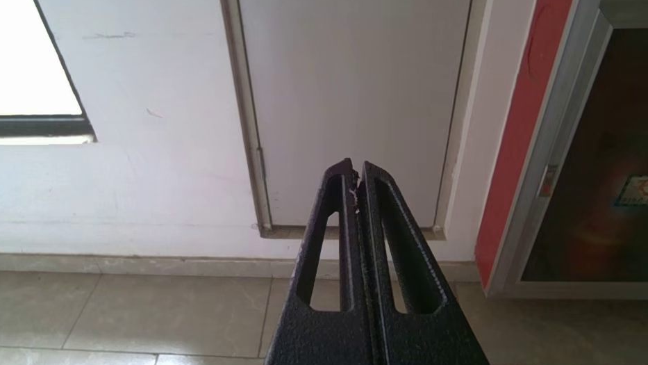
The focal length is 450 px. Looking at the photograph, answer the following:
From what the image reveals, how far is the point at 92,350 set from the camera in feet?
4.379

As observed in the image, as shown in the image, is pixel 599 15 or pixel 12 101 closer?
pixel 599 15

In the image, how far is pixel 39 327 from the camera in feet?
4.607

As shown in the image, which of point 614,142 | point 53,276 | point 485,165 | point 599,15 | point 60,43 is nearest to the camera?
point 599,15

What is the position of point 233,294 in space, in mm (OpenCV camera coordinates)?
(-296, 368, 1473)

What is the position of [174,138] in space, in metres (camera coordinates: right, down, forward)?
(-0.395, -0.118, 1.195)

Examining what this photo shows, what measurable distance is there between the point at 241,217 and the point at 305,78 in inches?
19.41

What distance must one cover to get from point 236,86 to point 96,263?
2.905 feet

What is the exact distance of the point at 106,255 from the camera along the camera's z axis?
1.522 meters

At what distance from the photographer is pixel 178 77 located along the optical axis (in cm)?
108.6

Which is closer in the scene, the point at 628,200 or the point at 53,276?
the point at 628,200

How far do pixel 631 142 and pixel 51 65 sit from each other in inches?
54.16

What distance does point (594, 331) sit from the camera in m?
1.310

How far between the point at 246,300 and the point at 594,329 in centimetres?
105.1

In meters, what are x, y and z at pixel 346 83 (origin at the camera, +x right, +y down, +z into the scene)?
(0.055, -0.239, 1.103)

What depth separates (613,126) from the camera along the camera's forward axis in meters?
0.895

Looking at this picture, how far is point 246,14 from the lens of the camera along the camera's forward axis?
1.010 meters

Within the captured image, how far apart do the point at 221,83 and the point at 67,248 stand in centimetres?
89.3

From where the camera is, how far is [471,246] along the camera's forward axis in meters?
1.388

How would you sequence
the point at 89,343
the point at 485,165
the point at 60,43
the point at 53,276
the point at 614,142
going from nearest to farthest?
the point at 614,142
the point at 60,43
the point at 485,165
the point at 89,343
the point at 53,276

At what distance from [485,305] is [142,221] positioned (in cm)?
110.3

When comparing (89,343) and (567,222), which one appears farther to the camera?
(89,343)

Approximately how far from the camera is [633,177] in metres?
0.972
